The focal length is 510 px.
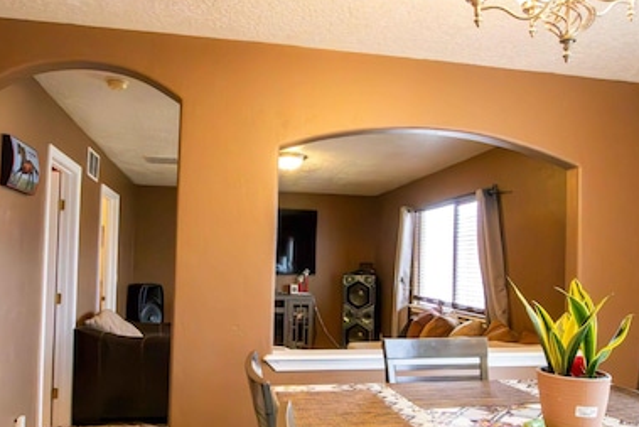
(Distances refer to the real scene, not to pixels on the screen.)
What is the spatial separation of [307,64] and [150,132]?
2.06 metres

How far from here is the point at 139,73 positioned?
2.29 metres

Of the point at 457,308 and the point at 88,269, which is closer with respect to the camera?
the point at 88,269

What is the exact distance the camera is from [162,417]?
383cm

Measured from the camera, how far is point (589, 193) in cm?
275

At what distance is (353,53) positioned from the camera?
8.26ft

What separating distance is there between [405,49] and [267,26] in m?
0.68

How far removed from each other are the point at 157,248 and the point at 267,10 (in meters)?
5.43

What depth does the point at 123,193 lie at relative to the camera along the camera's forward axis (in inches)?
237

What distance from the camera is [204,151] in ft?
7.64

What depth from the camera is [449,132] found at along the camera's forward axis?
2.65 meters

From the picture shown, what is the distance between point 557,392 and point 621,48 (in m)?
1.83

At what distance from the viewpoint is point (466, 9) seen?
207cm

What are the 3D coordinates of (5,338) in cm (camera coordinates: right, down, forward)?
(-156, 62, 249)

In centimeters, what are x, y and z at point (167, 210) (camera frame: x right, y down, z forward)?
(-210, -4, 704)

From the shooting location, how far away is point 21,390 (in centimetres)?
276

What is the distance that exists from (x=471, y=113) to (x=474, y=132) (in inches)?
3.7

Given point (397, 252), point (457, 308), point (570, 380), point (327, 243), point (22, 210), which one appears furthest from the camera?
point (327, 243)

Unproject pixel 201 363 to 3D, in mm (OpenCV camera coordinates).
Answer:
(-526, 669, 2243)

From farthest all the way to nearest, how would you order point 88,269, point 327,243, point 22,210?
point 327,243 → point 88,269 → point 22,210

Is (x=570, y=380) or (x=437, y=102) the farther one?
(x=437, y=102)

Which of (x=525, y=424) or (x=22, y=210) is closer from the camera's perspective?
(x=525, y=424)

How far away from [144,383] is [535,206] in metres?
3.20
